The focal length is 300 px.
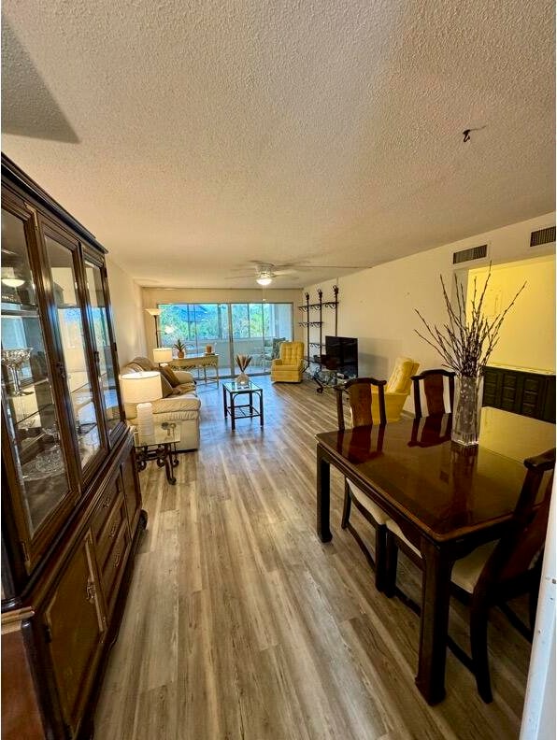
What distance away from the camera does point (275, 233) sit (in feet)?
10.3

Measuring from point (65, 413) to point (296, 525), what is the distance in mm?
1800

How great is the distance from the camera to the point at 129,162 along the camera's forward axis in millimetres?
1688

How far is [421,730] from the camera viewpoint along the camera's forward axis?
3.80ft

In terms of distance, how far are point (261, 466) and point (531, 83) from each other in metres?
3.23

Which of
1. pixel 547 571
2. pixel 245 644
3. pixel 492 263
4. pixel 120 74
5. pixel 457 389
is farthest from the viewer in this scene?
pixel 492 263

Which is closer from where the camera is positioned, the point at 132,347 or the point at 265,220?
the point at 265,220

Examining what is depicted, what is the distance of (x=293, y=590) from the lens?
5.79 ft

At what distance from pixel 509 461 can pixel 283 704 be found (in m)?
1.56

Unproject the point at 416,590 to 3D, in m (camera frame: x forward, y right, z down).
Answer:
(1.75, 0.81, 1.29)

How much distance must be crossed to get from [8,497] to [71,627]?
0.63m

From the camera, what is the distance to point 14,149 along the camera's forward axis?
1533 mm

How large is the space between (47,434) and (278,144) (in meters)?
1.79

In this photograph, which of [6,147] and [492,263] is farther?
[492,263]

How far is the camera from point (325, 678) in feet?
4.37

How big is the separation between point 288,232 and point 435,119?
1882mm

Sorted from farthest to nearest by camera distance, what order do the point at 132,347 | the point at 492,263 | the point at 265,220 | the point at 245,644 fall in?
the point at 132,347, the point at 492,263, the point at 265,220, the point at 245,644

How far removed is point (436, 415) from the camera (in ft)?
8.00

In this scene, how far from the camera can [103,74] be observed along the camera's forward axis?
108 centimetres

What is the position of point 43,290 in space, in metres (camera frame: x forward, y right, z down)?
(1.16, -0.91, -0.31)

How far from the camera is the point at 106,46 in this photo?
3.17 feet

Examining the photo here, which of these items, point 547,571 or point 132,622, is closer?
point 547,571

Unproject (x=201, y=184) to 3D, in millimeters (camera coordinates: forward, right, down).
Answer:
(1994, -515, -1240)
